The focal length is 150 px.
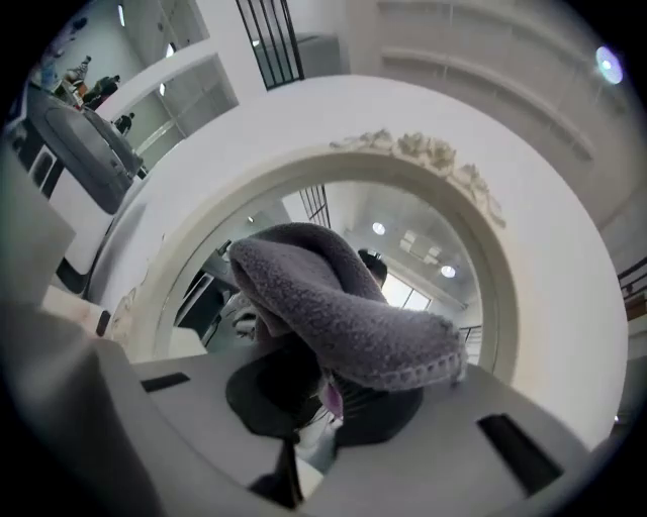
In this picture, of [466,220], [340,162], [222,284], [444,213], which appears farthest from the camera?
[222,284]

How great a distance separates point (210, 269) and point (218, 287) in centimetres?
11.9

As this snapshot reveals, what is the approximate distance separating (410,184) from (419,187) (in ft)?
0.049

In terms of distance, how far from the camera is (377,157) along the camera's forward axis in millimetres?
224

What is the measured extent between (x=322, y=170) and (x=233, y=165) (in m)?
0.211

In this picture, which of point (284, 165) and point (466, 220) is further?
point (284, 165)

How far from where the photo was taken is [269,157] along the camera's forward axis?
258 millimetres

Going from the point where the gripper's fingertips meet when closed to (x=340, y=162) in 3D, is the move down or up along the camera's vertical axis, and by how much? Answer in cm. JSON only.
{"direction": "up", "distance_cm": 22.2}

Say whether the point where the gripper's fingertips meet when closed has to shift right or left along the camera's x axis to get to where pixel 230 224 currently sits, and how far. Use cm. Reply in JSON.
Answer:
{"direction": "left", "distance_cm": 17.3}

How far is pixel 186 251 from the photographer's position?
208mm

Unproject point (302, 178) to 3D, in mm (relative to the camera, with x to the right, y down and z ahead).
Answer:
(-44, -146, 262)

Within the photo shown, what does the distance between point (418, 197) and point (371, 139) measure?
0.427ft

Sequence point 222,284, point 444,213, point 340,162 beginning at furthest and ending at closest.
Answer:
point 222,284 > point 340,162 > point 444,213

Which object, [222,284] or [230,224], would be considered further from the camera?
[222,284]

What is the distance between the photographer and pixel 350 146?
0.231 metres

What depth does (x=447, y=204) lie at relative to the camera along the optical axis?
0.195 meters

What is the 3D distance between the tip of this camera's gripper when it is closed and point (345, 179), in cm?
26.7

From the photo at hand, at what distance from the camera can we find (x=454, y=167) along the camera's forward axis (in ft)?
0.565

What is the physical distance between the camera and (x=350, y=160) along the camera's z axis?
0.790 feet

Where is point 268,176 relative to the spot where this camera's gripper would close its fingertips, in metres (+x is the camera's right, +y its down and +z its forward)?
(-0.093, -0.193, 0.131)

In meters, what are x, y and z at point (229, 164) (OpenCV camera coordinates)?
(-0.224, -0.216, 0.288)

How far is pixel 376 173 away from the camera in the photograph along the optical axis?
24.9cm

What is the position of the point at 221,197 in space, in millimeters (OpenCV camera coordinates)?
(-179, -102, 222)

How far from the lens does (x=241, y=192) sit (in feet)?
0.758

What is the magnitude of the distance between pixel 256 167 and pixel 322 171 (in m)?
0.127

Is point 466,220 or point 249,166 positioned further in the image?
point 249,166

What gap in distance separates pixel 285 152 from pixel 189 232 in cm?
22.4
